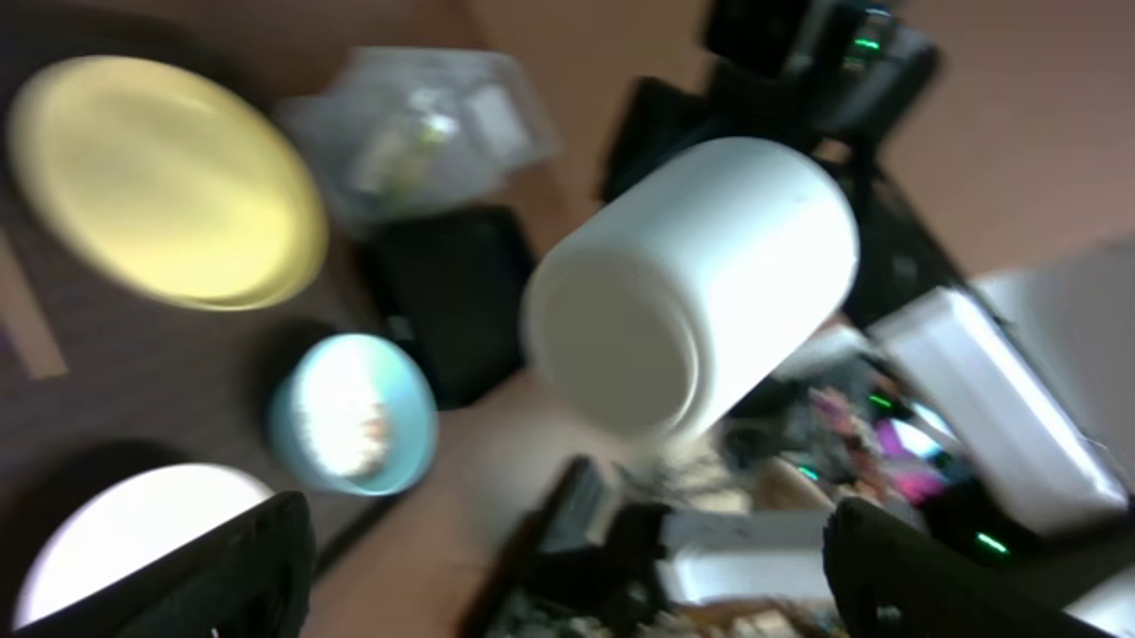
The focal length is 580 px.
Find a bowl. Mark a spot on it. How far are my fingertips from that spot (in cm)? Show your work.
Where the fingertips would meet: at (566, 523), depth ≈ 9.5 cm
Bowl: at (357, 371), depth ≈ 44.4 cm
Forward = object depth - fingertip depth = 44.4 - 9.5 = 34.9 cm
Right of the fingertips ≈ -16.4 cm
Down from the fingertips ≈ 0.6 cm
Total distance = √(forward² + right² + down²) = √(34.9² + (-16.4)² + 0.6²) = 38.6 cm
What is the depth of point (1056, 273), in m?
2.507
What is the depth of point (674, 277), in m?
0.146
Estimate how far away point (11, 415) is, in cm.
28.5
